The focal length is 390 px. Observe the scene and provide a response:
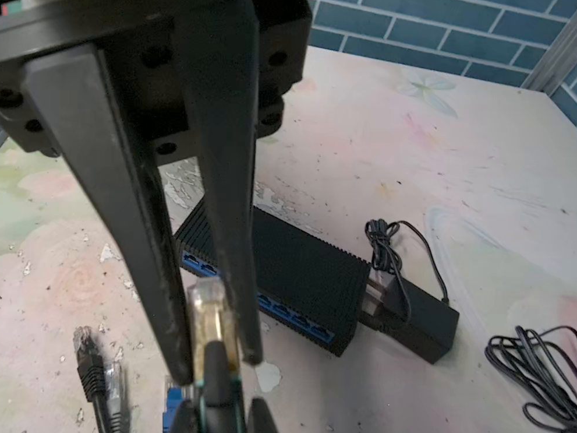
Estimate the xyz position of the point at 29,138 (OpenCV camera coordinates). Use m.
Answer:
(-0.091, -0.026, 0.123)

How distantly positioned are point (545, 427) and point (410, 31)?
55.7 centimetres

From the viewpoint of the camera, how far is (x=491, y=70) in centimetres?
73.9

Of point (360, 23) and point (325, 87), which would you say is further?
point (360, 23)

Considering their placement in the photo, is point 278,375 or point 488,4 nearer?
point 278,375

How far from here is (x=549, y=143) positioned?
59.4 centimetres

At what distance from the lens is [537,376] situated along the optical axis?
0.328 m

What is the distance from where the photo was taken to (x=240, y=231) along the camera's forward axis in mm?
93

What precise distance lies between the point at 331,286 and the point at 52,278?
7.93 inches

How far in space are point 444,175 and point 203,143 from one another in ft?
1.423

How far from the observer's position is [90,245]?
11.19 inches

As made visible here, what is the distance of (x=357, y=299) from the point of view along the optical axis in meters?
0.298

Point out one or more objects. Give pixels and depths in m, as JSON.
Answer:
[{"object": "black power adapter", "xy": [413, 322], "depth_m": 0.302}, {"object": "black plug", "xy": [89, 355], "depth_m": 0.222}, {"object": "switch", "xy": [285, 278], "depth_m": 0.291}]

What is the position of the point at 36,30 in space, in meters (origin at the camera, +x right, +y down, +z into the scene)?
(-0.060, -0.042, 0.083)

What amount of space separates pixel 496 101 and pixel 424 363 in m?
0.469

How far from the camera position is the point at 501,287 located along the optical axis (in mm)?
390

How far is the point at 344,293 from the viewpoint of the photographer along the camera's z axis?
11.72 inches

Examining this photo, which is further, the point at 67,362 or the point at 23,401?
the point at 67,362
